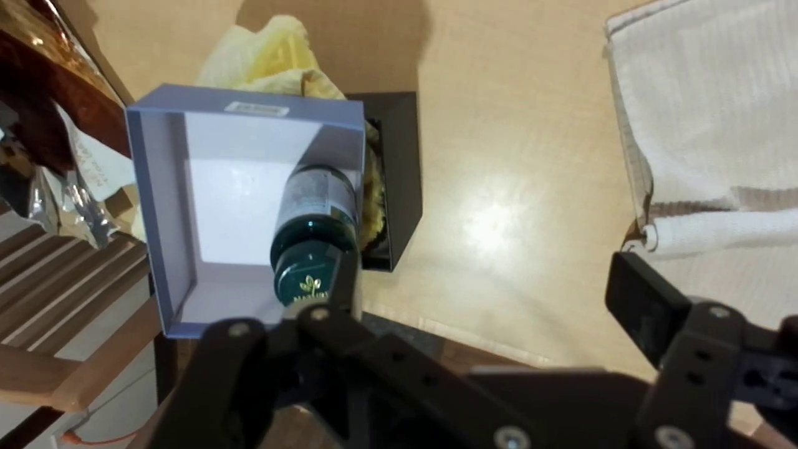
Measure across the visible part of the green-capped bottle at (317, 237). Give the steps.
True size ≈ 4.3 cm
Edge pixels: (277, 229), (356, 246)
Size in pixels = sqrt((356 - 277)^2 + (246 - 229)^2) = 81 px
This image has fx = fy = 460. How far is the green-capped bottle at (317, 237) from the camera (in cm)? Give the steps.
Depth = focal length * true size / size in pixels = 460 * 4.3 / 81 = 24.4 cm
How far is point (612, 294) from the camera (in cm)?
15.9
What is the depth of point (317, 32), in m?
0.40
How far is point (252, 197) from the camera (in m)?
0.32
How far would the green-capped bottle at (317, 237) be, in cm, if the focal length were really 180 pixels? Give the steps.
Depth = focal length * true size / size in pixels = 180 * 4.3 / 81 = 9.6 cm
